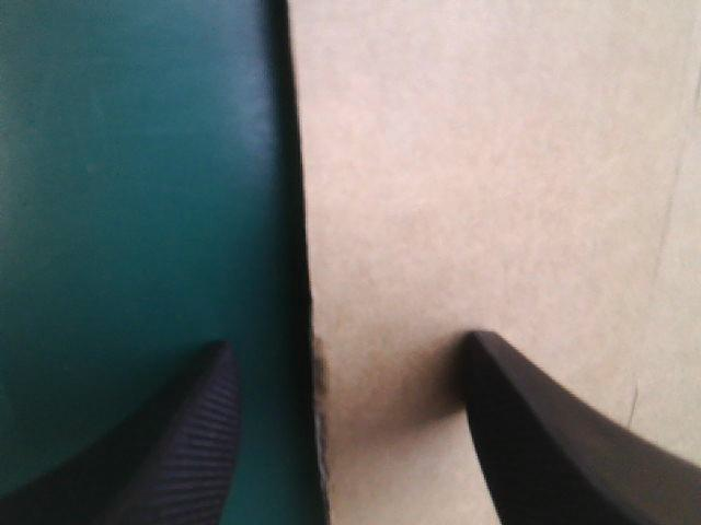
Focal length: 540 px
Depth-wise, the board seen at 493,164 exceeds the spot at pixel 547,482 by 32 mm.
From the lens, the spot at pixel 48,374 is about 112 mm away.
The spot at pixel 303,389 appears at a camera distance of 129 mm.
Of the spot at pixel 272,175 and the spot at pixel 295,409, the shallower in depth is the spot at pixel 272,175.
